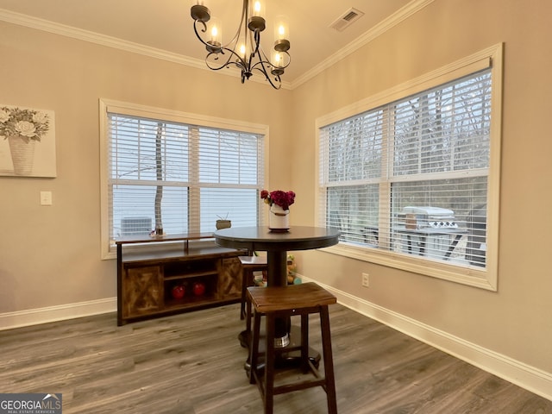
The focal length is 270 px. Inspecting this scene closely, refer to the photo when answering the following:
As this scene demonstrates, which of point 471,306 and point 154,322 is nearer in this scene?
point 471,306

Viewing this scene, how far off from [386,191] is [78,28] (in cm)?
331

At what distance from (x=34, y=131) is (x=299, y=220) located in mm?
2941

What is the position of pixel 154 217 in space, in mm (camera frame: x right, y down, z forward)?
(-1368, 122, 3031)

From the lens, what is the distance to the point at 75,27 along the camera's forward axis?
8.32 ft

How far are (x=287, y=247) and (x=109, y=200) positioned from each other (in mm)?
2206

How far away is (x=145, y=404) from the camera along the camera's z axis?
58.3 inches

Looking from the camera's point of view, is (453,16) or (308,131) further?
(308,131)

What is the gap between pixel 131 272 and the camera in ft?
8.05

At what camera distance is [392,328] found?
2.39m

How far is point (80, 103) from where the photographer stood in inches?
103

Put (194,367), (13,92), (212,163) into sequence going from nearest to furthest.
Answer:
(194,367) → (13,92) → (212,163)

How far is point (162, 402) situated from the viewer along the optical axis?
1495mm

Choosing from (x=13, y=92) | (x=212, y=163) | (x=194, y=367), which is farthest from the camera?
(x=212, y=163)

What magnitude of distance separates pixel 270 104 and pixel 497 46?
8.04ft

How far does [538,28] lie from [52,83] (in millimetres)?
3745

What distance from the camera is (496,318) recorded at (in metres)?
1.77

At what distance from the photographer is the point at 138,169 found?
9.60 feet

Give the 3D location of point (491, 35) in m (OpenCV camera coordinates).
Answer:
(1.43, -1.14, 1.78)

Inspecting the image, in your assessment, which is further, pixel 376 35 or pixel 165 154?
pixel 165 154

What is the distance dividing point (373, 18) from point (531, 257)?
2.25 meters

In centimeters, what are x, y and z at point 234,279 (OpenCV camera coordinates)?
(-46, 79, 294)

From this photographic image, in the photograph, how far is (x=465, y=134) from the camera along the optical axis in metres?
1.96
